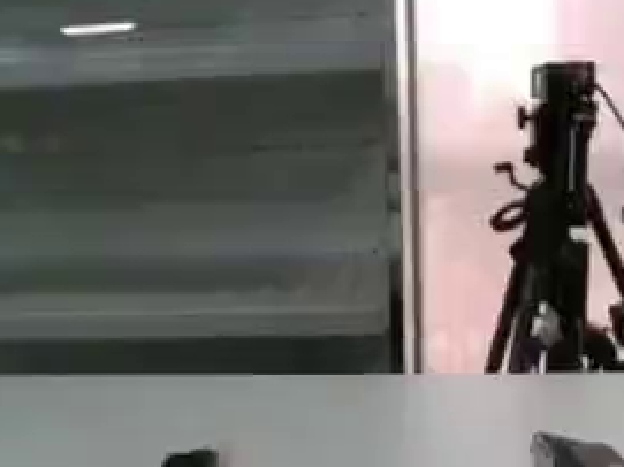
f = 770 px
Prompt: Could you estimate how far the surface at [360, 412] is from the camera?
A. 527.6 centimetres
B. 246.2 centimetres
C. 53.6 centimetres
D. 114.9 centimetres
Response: C

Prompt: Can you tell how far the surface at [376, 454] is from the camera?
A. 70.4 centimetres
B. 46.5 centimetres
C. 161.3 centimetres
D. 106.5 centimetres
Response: B

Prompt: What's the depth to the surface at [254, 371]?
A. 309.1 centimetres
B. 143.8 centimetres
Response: B

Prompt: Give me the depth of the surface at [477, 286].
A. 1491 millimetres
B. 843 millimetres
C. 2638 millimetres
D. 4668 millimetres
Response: A

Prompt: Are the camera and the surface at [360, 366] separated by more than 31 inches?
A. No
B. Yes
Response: B

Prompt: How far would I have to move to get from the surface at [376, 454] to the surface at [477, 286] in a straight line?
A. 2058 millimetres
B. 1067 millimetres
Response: B

